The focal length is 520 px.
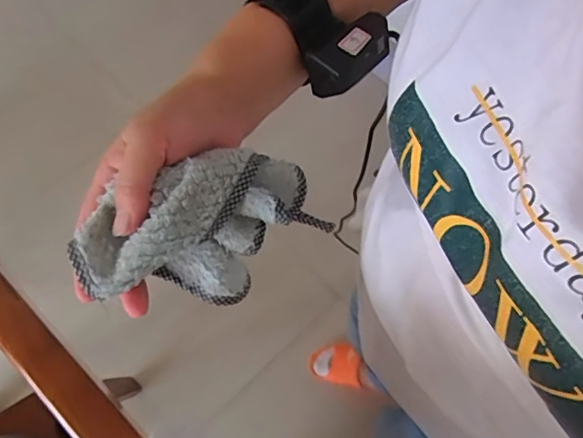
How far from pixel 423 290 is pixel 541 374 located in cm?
12.1

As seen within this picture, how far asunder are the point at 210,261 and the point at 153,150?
0.251 ft

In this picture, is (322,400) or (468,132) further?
(322,400)

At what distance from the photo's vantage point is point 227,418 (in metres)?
1.255

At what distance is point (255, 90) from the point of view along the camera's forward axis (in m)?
0.358

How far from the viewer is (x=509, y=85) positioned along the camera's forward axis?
0.718 ft

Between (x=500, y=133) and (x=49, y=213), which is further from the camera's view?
(x=49, y=213)

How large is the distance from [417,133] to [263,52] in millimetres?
143

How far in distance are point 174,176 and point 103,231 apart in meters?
0.052

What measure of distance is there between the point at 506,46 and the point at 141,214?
205 mm

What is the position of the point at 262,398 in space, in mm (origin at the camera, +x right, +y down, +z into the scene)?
(-73, 445, 1300)

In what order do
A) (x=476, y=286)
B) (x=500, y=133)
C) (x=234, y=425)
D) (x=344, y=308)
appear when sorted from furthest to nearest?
(x=344, y=308) > (x=234, y=425) > (x=476, y=286) > (x=500, y=133)

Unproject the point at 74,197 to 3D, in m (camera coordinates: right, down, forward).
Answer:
(-0.667, -0.067, 1.606)

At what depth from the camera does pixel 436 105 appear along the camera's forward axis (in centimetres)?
24.5

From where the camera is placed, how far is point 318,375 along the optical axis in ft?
4.130

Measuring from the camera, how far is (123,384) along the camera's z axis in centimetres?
121.8

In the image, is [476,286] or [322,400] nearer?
[476,286]

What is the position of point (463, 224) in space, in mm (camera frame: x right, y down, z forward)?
(81, 3, 245)

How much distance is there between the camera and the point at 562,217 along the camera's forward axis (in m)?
0.190

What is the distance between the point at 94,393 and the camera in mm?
342

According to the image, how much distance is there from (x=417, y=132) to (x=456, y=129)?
25 mm

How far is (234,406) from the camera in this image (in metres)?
1.271

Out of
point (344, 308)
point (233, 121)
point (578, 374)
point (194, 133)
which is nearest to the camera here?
point (578, 374)
